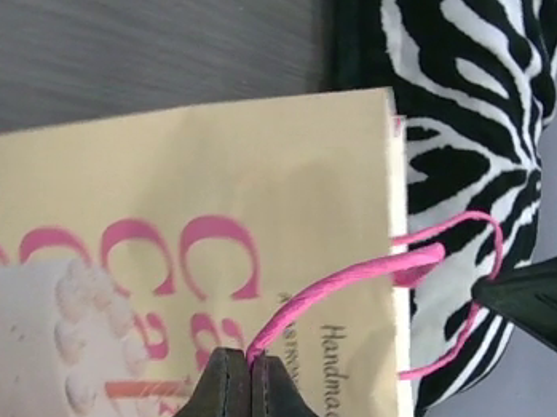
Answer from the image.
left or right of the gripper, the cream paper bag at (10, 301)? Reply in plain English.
I'm going with left.

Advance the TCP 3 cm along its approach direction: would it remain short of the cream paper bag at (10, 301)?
Yes

